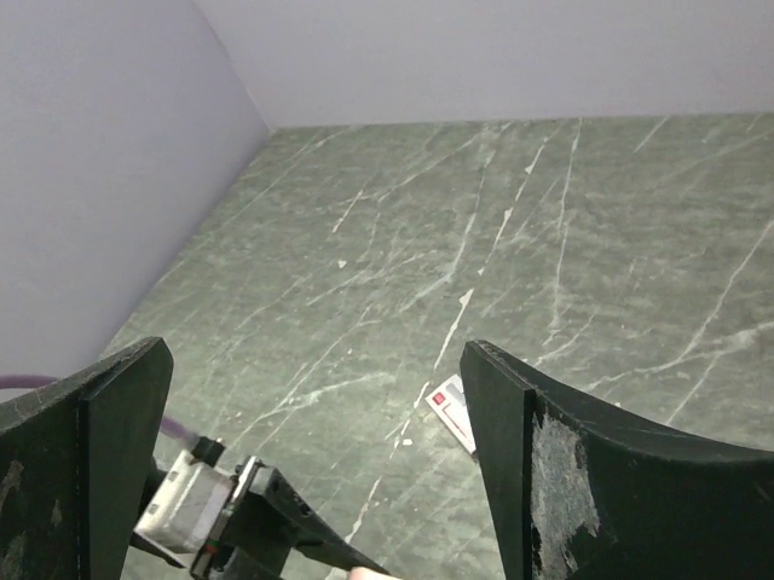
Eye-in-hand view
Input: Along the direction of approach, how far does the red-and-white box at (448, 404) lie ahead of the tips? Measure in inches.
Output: 6
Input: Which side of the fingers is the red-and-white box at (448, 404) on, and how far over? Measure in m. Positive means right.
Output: +0.11
